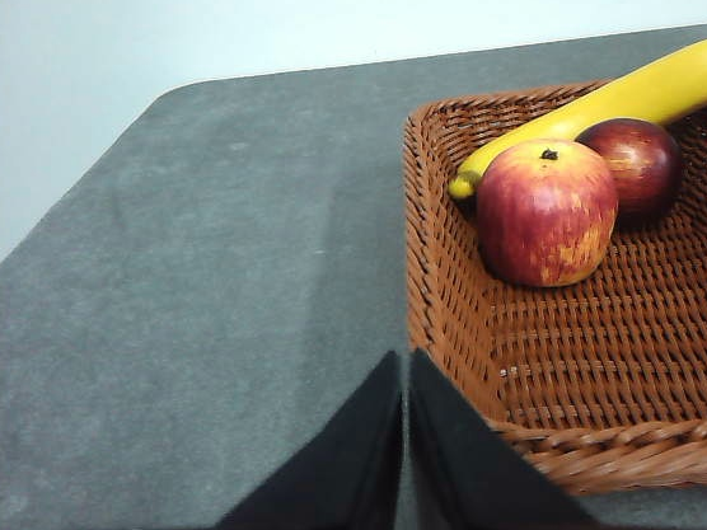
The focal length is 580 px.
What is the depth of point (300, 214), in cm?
41.2
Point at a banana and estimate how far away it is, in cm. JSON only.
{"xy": [686, 80], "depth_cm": 33.6}
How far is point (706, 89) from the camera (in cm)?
33.6
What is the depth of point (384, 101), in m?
0.599
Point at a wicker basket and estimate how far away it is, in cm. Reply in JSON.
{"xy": [652, 373], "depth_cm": 25.2}
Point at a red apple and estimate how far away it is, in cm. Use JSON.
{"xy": [547, 195], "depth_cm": 26.7}
